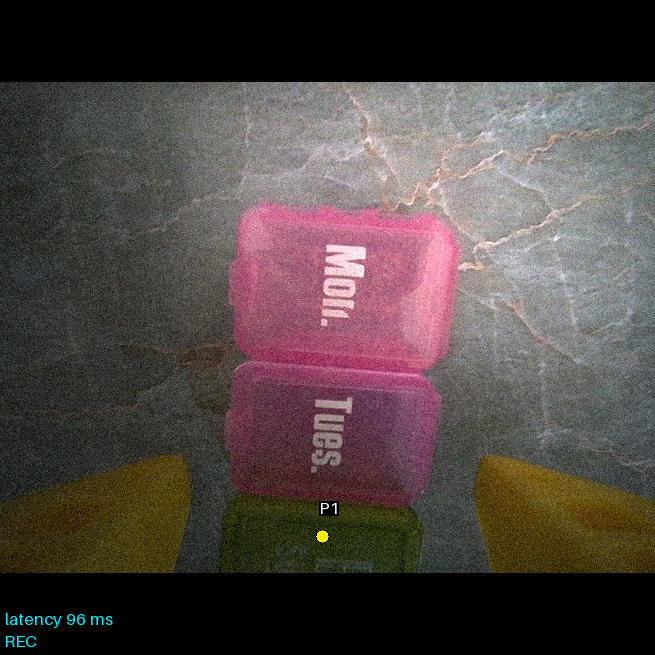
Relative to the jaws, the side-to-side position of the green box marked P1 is 2 mm to the left.
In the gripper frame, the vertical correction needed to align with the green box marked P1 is 7 mm down.
